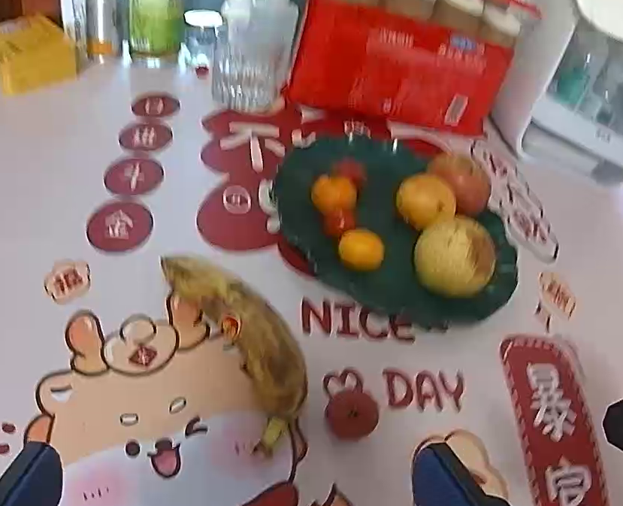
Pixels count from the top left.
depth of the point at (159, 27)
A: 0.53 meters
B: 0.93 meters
A
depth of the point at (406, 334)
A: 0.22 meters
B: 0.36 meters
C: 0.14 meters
B
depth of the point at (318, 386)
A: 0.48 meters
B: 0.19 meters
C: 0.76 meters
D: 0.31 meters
D
